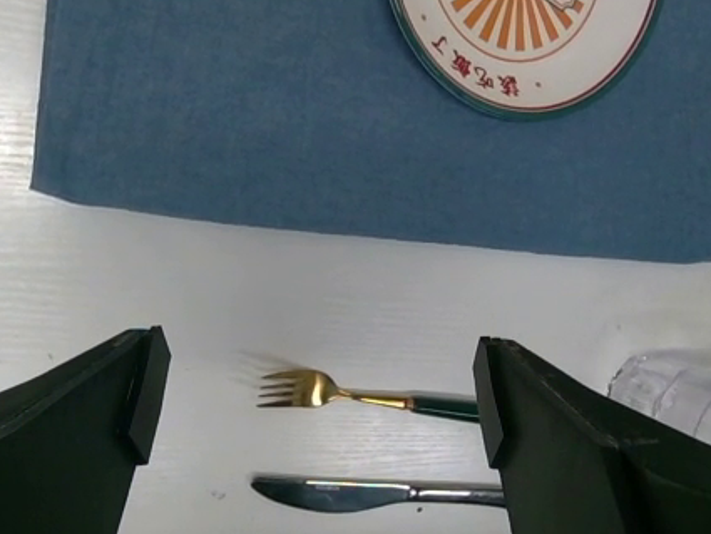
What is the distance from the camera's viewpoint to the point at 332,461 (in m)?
0.424

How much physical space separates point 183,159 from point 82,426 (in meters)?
0.267

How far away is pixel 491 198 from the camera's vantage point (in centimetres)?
42.7

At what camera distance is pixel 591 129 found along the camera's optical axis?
17.53 inches

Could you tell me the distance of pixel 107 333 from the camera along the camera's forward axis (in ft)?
1.200

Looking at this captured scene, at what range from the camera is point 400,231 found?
1.342 ft

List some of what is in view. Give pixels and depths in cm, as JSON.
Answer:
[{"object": "fork", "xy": [360, 395], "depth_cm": 42.2}]

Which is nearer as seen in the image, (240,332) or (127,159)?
(127,159)

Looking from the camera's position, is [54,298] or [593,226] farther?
[593,226]

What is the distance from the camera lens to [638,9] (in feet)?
1.429

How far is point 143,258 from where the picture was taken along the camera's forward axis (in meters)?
0.367

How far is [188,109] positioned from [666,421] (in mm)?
359

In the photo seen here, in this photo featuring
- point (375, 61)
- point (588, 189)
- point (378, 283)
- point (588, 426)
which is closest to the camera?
point (588, 426)

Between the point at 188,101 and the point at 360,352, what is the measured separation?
0.602ft

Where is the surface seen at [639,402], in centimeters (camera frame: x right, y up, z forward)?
(20.4, -9.7, 47.1)

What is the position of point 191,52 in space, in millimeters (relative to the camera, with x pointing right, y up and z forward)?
(-88, 115, 352)

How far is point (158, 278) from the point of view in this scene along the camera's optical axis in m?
0.371

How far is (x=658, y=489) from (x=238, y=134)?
1.078 ft
